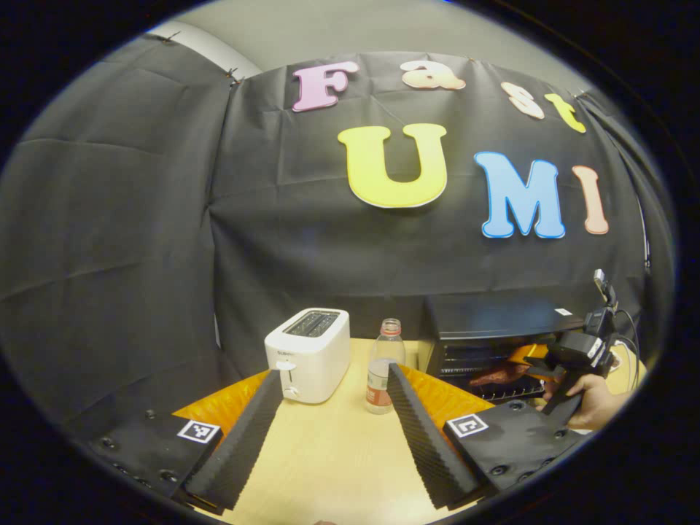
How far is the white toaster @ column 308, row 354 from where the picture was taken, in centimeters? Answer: 38.0
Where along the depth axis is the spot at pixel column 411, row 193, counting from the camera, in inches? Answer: 26.3
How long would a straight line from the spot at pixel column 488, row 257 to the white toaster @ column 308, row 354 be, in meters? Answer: 0.606
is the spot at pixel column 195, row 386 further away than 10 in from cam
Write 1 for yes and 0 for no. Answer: 1
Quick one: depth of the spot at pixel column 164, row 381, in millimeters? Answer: 453
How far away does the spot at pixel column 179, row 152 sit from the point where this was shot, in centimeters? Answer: 54.2
